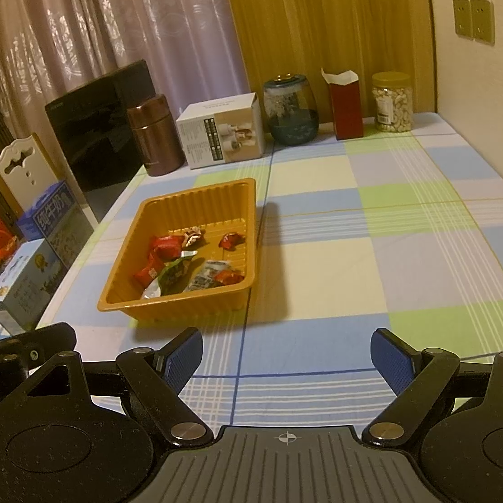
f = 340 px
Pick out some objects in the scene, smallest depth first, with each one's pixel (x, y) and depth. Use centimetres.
- small wrapped snack: [230, 277]; 44.2 cm
- small wrapped snack: [205, 278]; 45.3 cm
- small wrapped snack: [144, 277]; 46.1 cm
- small wrapped snack: [174, 270]; 47.3 cm
- small wrapped snack: [168, 248]; 51.9 cm
- small wrapped snack: [228, 242]; 52.5 cm
- small wrapped snack: [192, 235]; 55.3 cm
- orange plastic basket: [220, 209]; 58.8 cm
- red paper box: [344, 88]; 68.1 cm
- clear jar with yellow lid: [392, 92]; 69.7 cm
- blue glass jar: [291, 107]; 73.1 cm
- white cardboard box: [228, 130]; 73.3 cm
- brown thermos bottle: [152, 125]; 74.0 cm
- black monitor: [89, 122]; 92.0 cm

